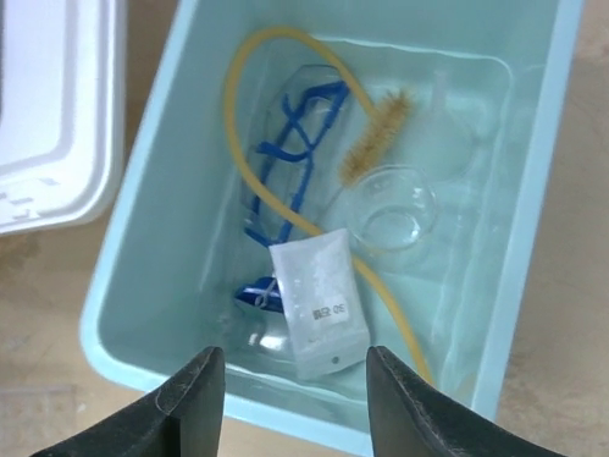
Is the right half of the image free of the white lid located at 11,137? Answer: Yes.
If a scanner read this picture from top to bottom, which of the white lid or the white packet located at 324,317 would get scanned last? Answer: The white packet.
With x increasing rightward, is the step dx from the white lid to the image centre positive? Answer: Yes.
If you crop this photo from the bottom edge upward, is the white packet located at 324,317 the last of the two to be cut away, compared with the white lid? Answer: No.
